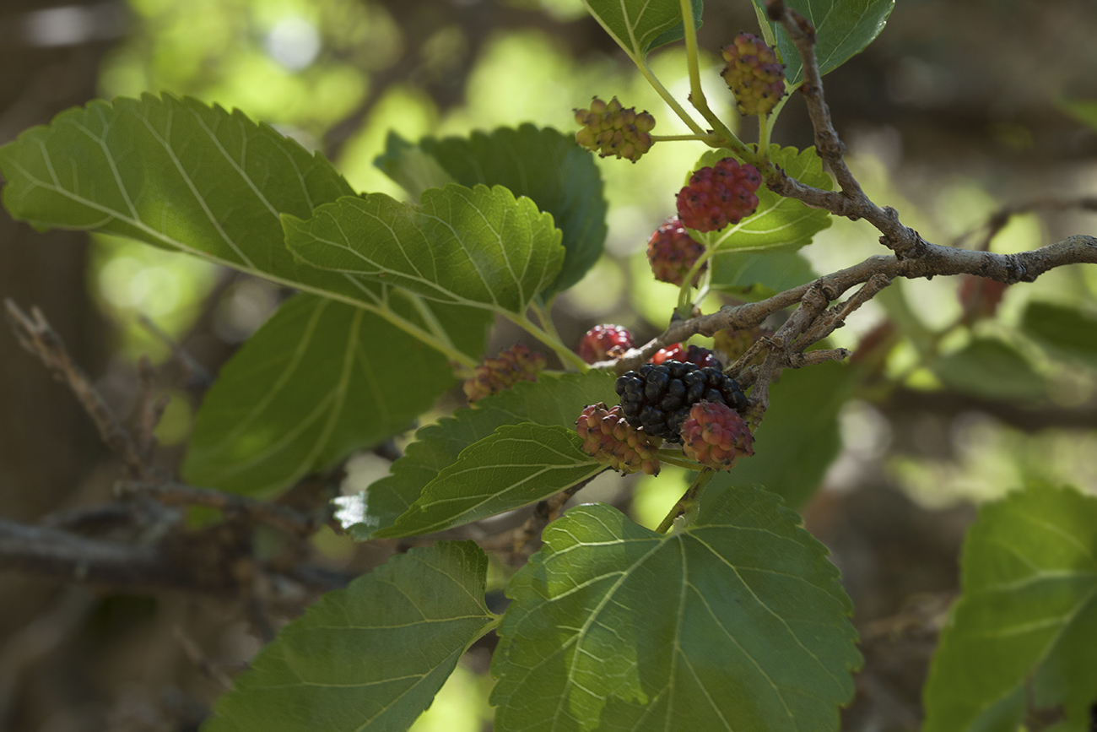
the dark green leaf at (438, 245) len:
4 cm
the green leaf at (465, 434) camera distance:
18 cm
the dark green leaf at (438, 245) to the green leaf at (465, 434) straight line:
3 cm
